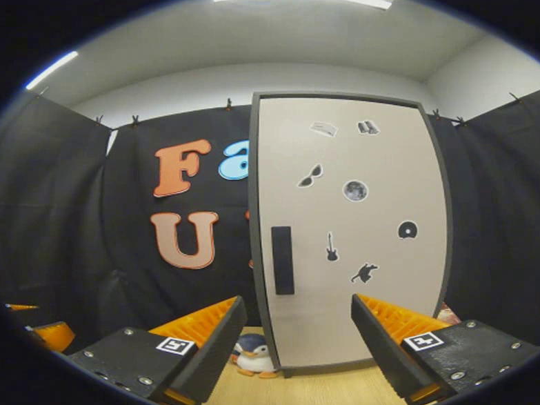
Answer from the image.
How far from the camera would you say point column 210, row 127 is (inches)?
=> 41.3 inches
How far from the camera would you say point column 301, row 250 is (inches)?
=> 14.2 inches
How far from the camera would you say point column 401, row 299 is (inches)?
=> 13.5 inches
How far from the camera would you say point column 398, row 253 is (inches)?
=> 13.7 inches
